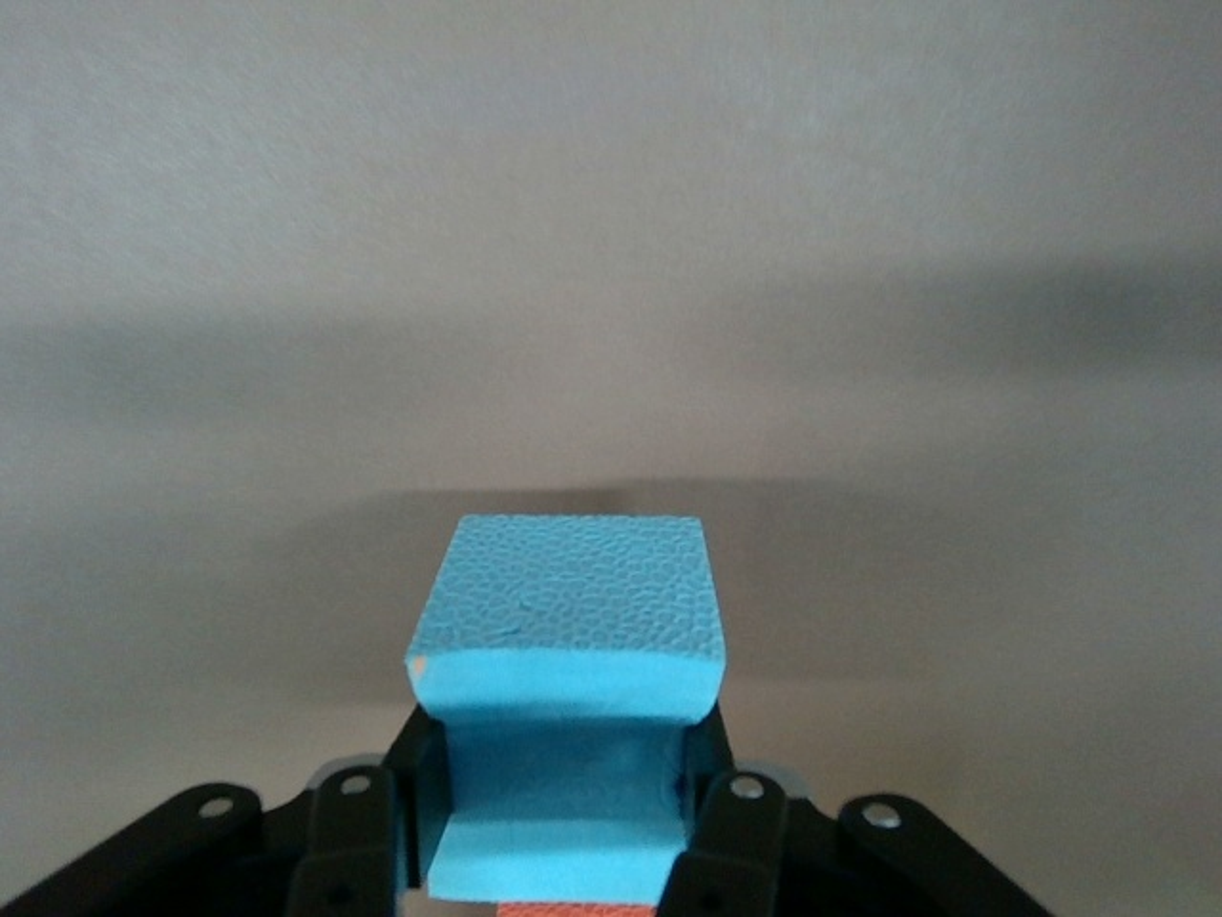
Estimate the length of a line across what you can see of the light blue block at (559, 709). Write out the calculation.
Real size ~ 5.3 cm
Opposite edges: (428, 709), (709, 709)
Size in pixels = 709 - 428 = 281 px
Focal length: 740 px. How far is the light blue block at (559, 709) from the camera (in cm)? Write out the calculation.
Depth = focal length * real size / size in pixels = 740 * 5.3 / 281 = 14.0 cm
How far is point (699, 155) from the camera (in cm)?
20.4
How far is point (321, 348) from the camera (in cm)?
21.9
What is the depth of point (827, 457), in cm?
23.1
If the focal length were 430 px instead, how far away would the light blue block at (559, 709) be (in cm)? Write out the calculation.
Depth = focal length * real size / size in pixels = 430 * 5.3 / 281 = 8.1 cm
